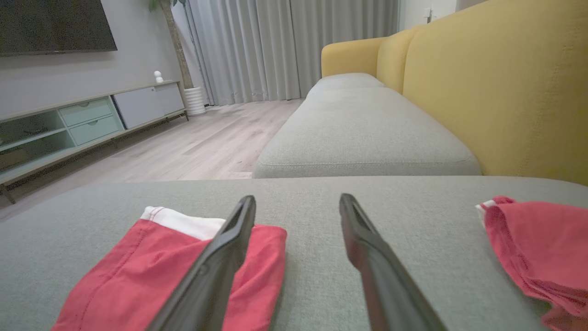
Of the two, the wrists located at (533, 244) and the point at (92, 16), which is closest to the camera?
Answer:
the wrists located at (533, 244)
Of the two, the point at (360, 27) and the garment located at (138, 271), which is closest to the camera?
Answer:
the garment located at (138, 271)
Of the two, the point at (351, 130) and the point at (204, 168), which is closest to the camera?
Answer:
the point at (351, 130)
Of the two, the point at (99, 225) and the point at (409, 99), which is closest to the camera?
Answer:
the point at (99, 225)
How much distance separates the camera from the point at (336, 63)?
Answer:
241.4 cm
